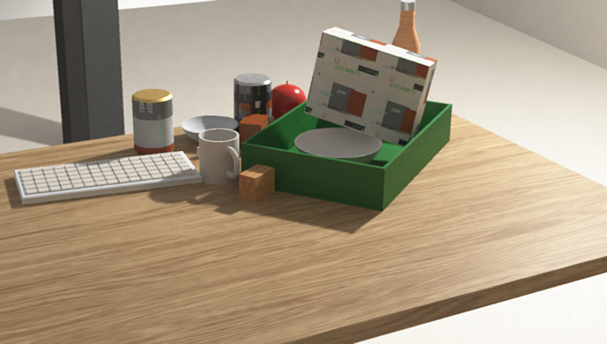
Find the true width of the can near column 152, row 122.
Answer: I'd estimate 0.2 feet.
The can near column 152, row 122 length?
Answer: That's around 0.4 feet.
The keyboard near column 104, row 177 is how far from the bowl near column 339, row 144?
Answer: Best guess: 1.4 feet.
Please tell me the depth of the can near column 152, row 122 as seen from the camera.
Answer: It's about 6.0 feet away.
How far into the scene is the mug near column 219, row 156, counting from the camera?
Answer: Roughly 5.6 feet.
